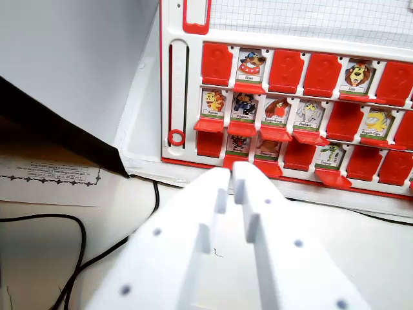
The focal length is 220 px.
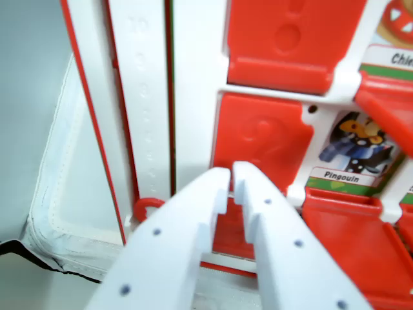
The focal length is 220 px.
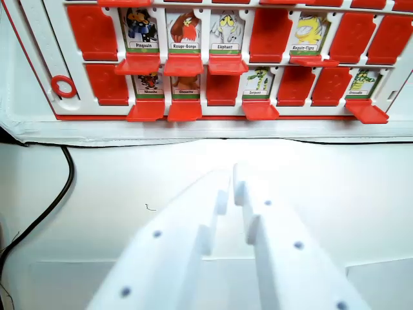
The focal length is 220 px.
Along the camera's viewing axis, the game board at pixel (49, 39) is 16cm out.
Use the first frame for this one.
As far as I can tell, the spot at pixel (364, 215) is 25cm from the camera.
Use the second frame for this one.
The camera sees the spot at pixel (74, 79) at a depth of 15cm.
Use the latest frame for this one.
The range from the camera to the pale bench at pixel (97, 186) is 22cm.
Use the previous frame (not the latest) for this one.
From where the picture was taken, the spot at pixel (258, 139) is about 7cm away.
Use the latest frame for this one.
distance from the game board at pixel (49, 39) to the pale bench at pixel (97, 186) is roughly 13cm
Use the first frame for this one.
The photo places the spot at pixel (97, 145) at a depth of 22cm.
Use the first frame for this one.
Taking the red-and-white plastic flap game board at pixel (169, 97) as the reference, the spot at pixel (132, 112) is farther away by 7cm.
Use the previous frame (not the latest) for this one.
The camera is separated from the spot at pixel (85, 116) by 14cm.
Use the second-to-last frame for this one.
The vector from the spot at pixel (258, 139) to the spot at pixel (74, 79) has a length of 14cm.
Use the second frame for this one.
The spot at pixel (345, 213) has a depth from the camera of 8cm.
